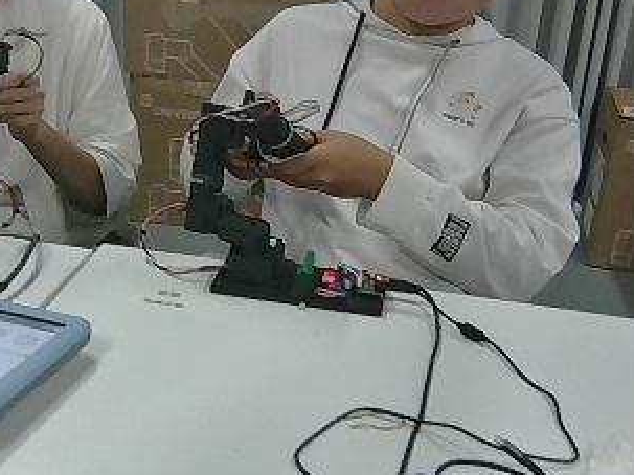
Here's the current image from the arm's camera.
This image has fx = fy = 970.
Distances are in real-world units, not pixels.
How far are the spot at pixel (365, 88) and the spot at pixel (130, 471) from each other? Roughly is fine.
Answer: roughly 0.7 m
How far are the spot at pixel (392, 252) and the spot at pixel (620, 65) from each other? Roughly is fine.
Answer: roughly 2.0 m
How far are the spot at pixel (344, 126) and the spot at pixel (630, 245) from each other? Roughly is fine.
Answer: roughly 1.8 m
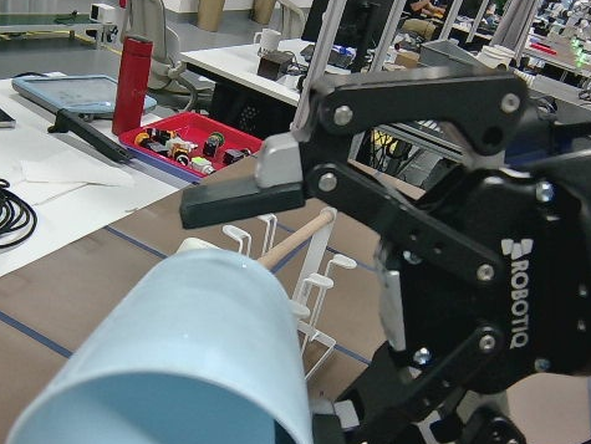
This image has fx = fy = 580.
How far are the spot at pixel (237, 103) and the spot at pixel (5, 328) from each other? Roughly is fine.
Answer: roughly 1.7 m
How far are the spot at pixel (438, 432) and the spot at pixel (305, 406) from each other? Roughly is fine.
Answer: roughly 0.1 m
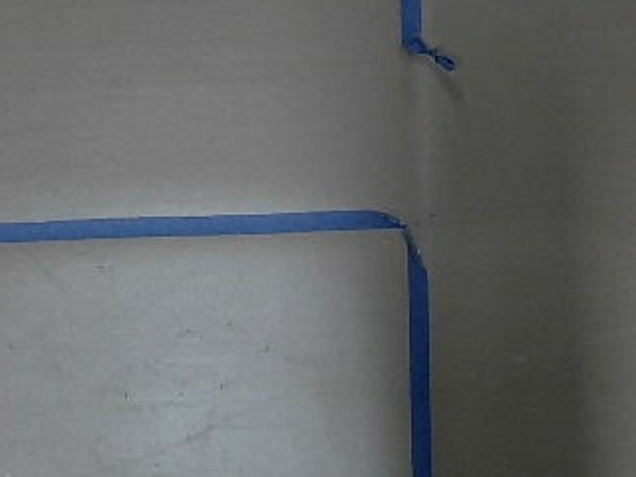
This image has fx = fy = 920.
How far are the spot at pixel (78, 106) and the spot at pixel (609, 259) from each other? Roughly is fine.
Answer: roughly 0.3 m
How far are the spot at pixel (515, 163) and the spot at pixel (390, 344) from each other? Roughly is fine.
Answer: roughly 0.1 m
